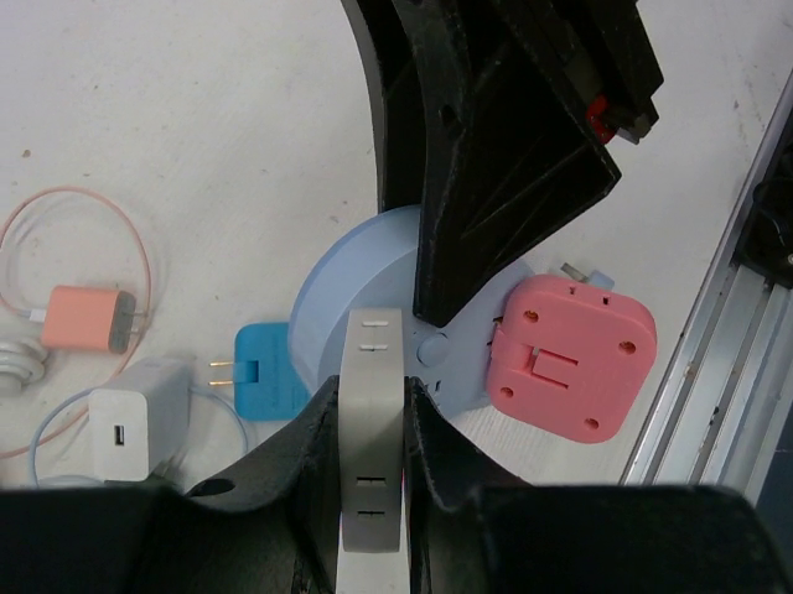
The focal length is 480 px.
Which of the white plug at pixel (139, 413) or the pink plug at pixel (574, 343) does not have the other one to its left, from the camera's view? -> the white plug
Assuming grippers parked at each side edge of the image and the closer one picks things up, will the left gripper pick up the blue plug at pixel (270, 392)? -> yes
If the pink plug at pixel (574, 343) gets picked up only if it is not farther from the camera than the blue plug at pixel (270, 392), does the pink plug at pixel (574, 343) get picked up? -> yes
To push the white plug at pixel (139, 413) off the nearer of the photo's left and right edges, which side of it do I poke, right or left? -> right
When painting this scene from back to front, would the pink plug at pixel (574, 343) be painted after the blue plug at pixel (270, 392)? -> yes
